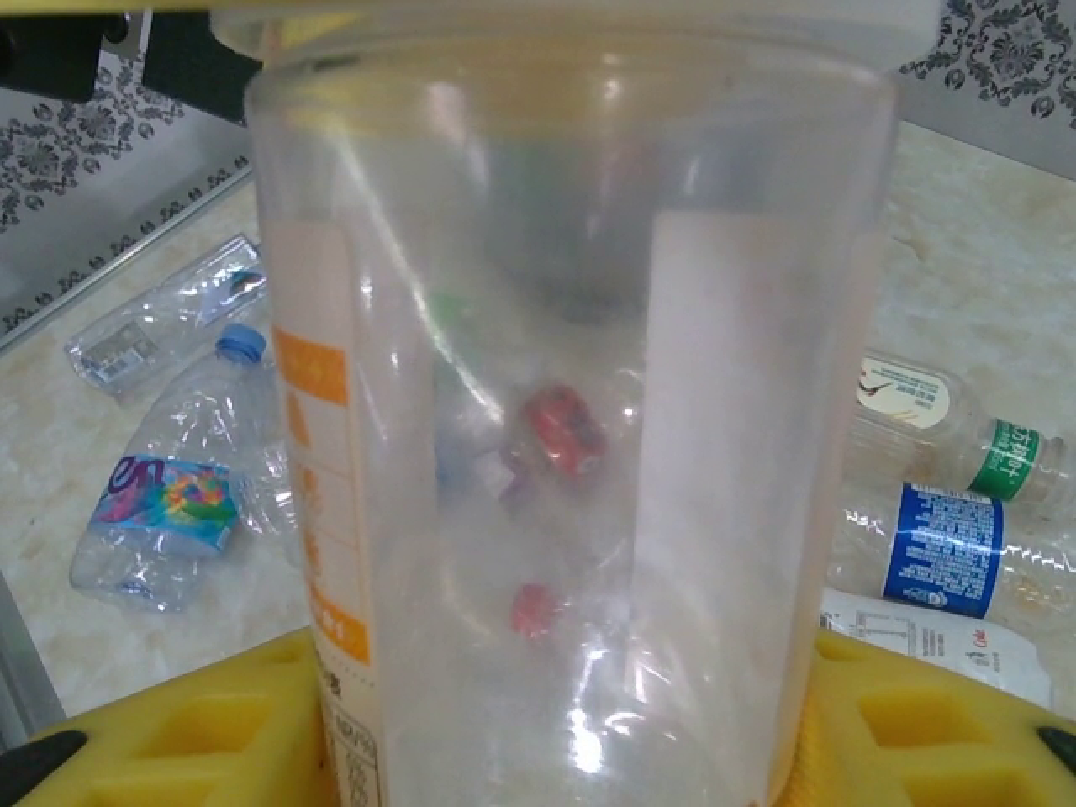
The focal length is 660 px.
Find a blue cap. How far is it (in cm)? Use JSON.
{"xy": [241, 345], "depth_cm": 46.9}
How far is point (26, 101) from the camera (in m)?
0.559
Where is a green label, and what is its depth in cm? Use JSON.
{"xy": [1007, 459], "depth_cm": 31.9}
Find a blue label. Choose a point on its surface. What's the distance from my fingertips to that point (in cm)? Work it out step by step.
Where the fingertips would meet: at (542, 660), depth ≈ 9.3 cm
Blue label: at (949, 547), depth ≈ 29.4 cm
Forward = object depth - fingertip depth = 29.4 - 9.3 = 20.1 cm
Right of the fingertips ≈ 18.3 cm
Down from the fingertips ≈ 2.6 cm
Total distance = √(forward² + right² + down²) = √(20.1² + 18.3² + 2.6²) = 27.3 cm
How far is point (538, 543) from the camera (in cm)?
6.5
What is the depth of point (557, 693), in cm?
6.3
